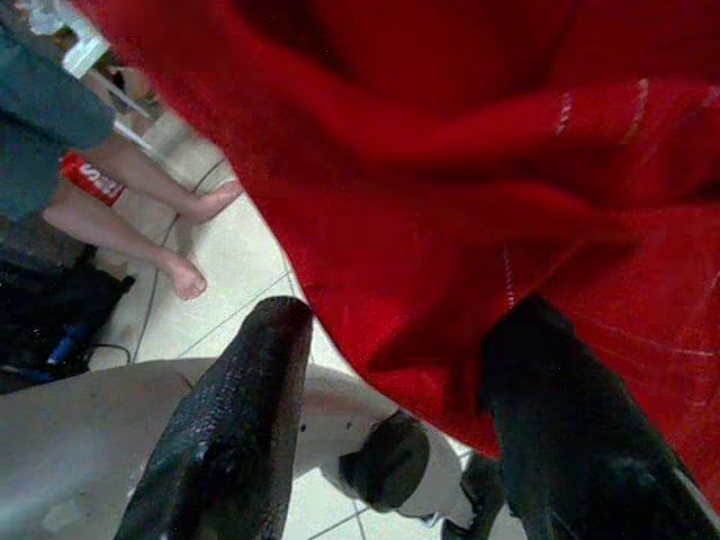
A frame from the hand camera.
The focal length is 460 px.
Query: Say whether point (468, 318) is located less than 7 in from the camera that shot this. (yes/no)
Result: yes
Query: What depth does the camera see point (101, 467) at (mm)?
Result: 195 mm
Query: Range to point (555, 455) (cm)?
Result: 6.2 cm
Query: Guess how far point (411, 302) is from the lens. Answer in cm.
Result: 8.6 cm
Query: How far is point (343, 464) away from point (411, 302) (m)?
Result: 0.330 m
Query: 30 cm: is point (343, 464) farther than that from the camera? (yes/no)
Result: yes
